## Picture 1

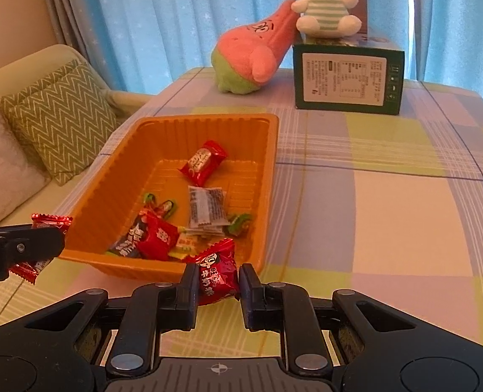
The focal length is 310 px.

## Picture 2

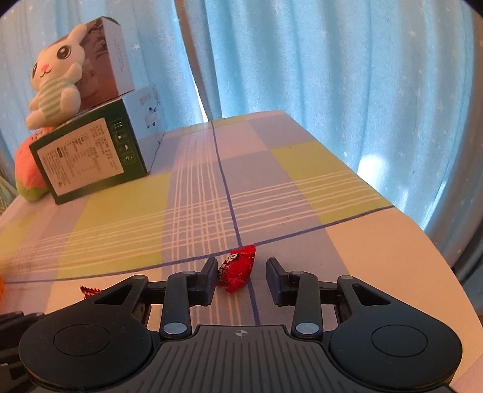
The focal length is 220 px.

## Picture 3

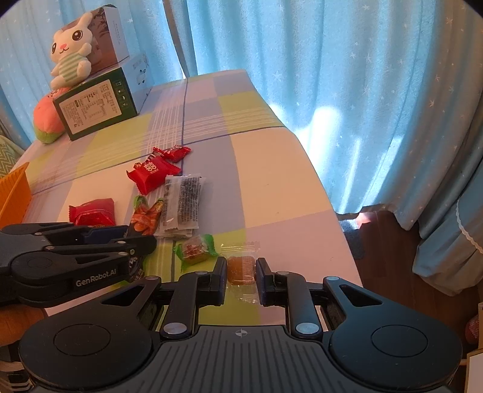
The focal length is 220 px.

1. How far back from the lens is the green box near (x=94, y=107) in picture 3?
Somewhere near 40.5 cm.
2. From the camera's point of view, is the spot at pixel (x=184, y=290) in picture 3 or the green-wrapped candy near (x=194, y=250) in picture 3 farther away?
The green-wrapped candy near (x=194, y=250) in picture 3 is further away.
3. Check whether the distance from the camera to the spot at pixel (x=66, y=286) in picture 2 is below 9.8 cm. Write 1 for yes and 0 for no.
0
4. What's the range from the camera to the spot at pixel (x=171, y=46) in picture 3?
54.0 cm, roughly.
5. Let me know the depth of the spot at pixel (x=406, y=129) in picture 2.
49.9 cm, roughly.
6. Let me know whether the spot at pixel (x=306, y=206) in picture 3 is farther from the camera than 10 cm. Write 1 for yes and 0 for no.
1
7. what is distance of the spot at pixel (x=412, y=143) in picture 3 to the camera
Depth: 72.9 cm.
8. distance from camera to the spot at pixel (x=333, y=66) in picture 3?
Estimated at 58.7 cm.
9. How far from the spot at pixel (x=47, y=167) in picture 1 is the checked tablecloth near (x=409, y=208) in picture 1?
Straight line: 117.4 cm.
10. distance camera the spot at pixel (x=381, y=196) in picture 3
100.3 cm, roughly.
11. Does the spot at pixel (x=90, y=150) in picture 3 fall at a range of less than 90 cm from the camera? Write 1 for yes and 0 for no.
1
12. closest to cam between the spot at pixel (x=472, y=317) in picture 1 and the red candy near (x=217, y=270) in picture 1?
The red candy near (x=217, y=270) in picture 1 is in front.
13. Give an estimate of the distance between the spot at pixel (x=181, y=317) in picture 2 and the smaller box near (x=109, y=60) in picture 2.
Approximately 45.8 cm.
